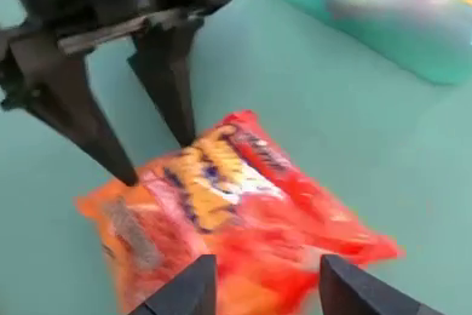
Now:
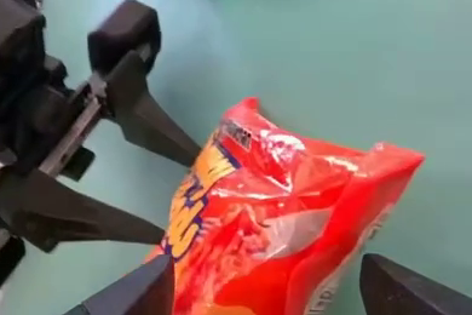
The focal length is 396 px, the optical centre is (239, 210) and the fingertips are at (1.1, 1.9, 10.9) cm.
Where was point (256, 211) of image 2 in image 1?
[295, 233]
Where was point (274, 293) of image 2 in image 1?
[298, 291]
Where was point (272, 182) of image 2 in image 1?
[308, 218]
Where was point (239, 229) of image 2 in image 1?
[278, 239]
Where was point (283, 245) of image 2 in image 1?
[314, 265]
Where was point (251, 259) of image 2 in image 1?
[286, 263]
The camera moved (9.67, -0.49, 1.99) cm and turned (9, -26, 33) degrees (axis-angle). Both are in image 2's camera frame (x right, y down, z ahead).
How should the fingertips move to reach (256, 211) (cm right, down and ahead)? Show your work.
Same point in image 1: (295, 233)
Lens distortion: small
With the camera's turn undone = (295, 233) rotated by (-9, 26, -33) degrees = (523, 204)
Disparity in x = 523 - 256 = 267 px
Pixels from centre = 523 - 239 = 284 px
Depth = (focal length * move right - pixels from centre * move ahead) / disparity = (396 * 9.67 - 284 * 1.99) / 267 = (3829.32 - 565.16) / 267 = 3264.16 / 267 = 12.2 cm
Right of the camera = (x - centre x) * depth / focal length = (256 - 239) * 12.2 / 396 = 0.5 cm
Down from the camera = (y - centre y) * depth / focal length = (211 - 210) * 12.2 / 396 = 0.0 cm
From the fingertips = (right, down, depth) - fingertips = (0.5, 0.0, 12.2) - (1.1, 1.9, 10.9) = (-0.6, -1.9, 1.3) cm
Between the fingers? no
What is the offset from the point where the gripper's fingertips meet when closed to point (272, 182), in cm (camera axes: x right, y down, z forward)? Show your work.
Same point in image 1: (308, 218)
Lens distortion: small
With the camera's turn undone = (308, 218) rotated by (-9, 26, -33) degrees = (526, 180)
Disparity in x = 526 - 272 = 254 px
Pixels from centre = 526 - 239 = 287 px
Depth = (focal length * move right - pixels from centre * move ahead) / disparity = (396 * 9.67 - 287 * 1.99) / 254 = (3829.32 - 571.13) / 254 = 3258.19 / 254 = 12.8 cm
Right of the camera = (x - centre x) * depth / focal length = (272 - 239) * 12.8 / 396 = 1.1 cm
Down from the camera = (y - centre y) * depth / focal length = (182 - 210) * 12.8 / 396 = -0.9 cm
From the fingertips = (right, down, depth) - fingertips = (1.1, -0.9, 12.8) - (1.1, 1.9, 10.9) = (0.0, -2.8, 1.9) cm
Between the fingers? no
